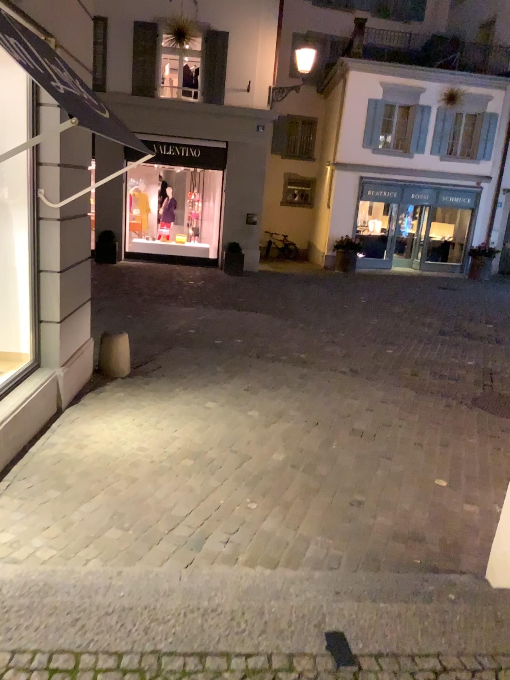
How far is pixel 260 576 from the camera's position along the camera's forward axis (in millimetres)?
2400

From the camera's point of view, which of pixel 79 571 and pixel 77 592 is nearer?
pixel 77 592

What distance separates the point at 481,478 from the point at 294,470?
1371 mm

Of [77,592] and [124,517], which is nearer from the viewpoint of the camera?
[77,592]

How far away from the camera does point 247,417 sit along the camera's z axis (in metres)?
4.80

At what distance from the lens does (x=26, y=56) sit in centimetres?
261

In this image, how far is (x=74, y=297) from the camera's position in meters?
4.70

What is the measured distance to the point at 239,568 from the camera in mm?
2561

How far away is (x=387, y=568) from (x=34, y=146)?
3.70 meters

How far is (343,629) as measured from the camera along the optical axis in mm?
1912

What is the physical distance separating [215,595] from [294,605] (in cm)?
30

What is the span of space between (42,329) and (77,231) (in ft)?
2.69

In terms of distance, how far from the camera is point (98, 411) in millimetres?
4668

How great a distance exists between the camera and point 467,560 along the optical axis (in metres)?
2.95

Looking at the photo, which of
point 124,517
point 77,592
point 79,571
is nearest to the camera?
point 77,592

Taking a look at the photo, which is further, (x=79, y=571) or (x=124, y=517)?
(x=124, y=517)

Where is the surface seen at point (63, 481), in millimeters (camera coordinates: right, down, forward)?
(-1177, 917, 3488)

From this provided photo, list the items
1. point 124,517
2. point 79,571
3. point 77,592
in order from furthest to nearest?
point 124,517
point 79,571
point 77,592

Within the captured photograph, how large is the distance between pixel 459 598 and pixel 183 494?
70.6 inches

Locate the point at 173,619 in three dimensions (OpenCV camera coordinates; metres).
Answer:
(-0.27, 0.96, 1.90)

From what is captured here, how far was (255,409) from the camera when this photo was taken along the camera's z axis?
5.00m

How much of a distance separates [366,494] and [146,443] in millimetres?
1608

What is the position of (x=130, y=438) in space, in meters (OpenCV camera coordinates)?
(-0.92, 0.79, 4.20)
